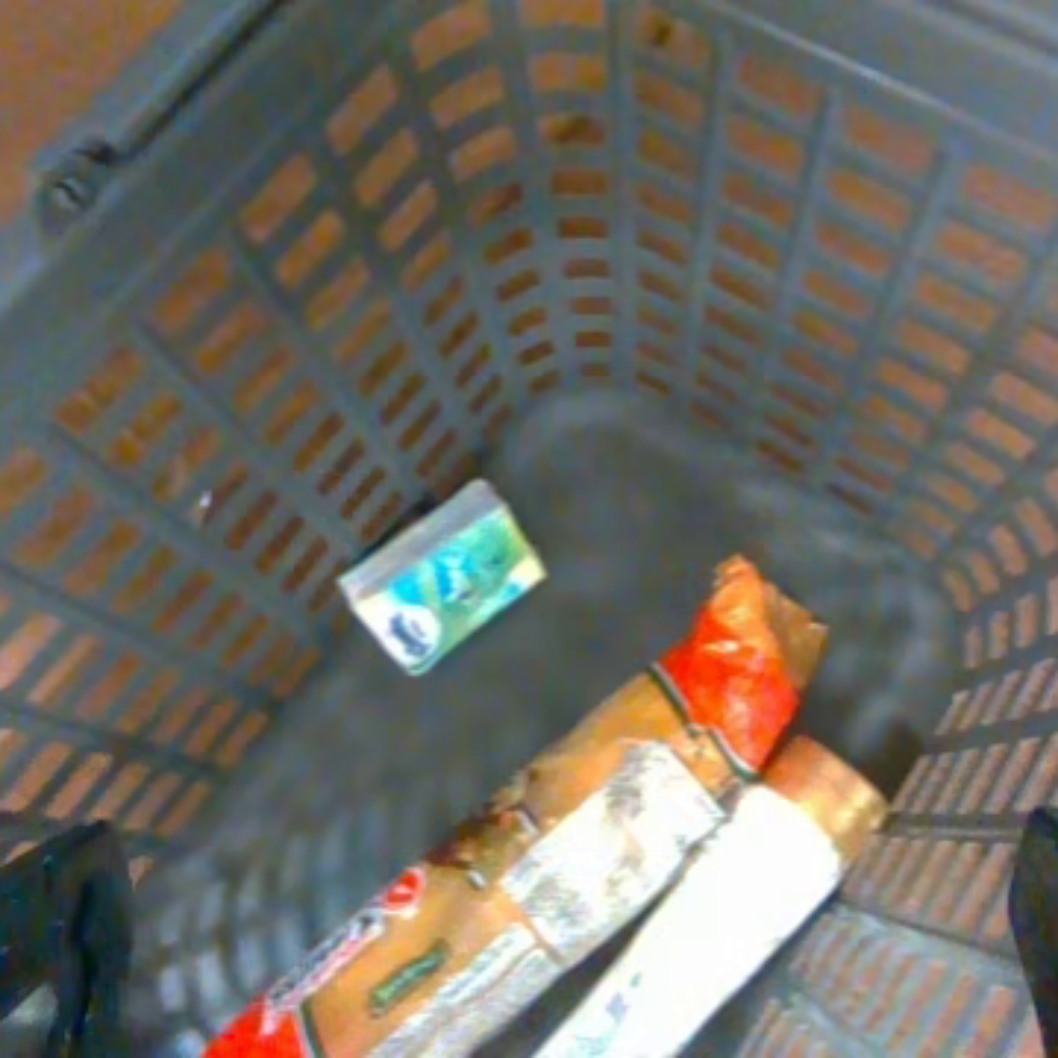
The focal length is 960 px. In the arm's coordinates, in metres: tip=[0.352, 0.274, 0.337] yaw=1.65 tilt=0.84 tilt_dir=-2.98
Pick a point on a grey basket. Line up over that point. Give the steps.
Grey basket: at (1050, 274)
Going straight down, the gripper lands at: (643, 897)
Gap right in the image ≈ 0.112 m
Gap up in the image ≈ 0.151 m
Image right, in the arm's axes = (cos(yaw), sin(yaw)) = (cos(1.65), sin(1.65)) = (-0.079, 0.997)
Image up, in the arm's axes = (-sin(yaw), cos(yaw)) = (-0.997, -0.079)
Move = gap right × image right + gap up × image up = 0.112 × (-0.079, 0.997) + 0.151 × (-0.997, -0.079) = (-0.159, 0.100) m
Target = tip + move = (0.352, 0.274) + (-0.159, 0.100) = (0.193, 0.374) m
Length of the move = √((-0.159)² + 0.100²) = 0.188 m
Lined up before the move (within 0.02 m)? 0.188 ≥ 0.02, so no
